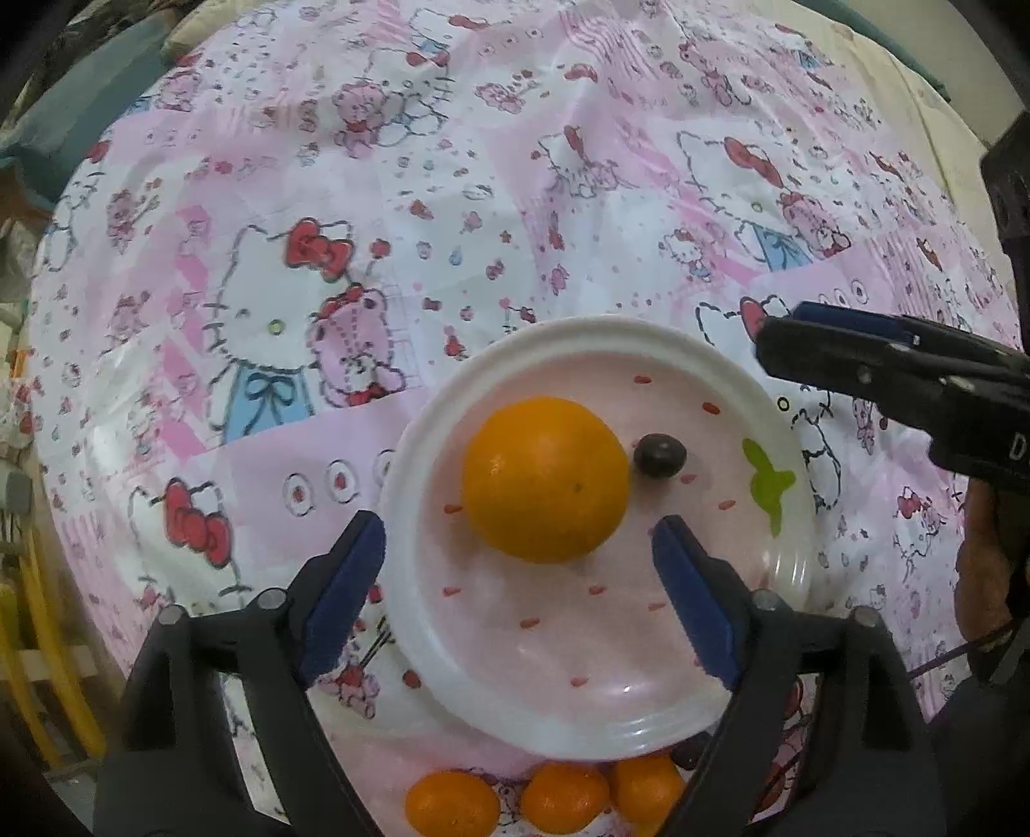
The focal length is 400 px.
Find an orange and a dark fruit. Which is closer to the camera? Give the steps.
Orange: pixel (545, 475), depth ≈ 13.2 cm
Dark fruit: pixel (660, 454), depth ≈ 16.9 cm
Depths: 13.2 < 16.9
Answer: orange
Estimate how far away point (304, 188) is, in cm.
19.7
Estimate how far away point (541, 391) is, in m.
0.179
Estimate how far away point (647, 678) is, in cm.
14.6
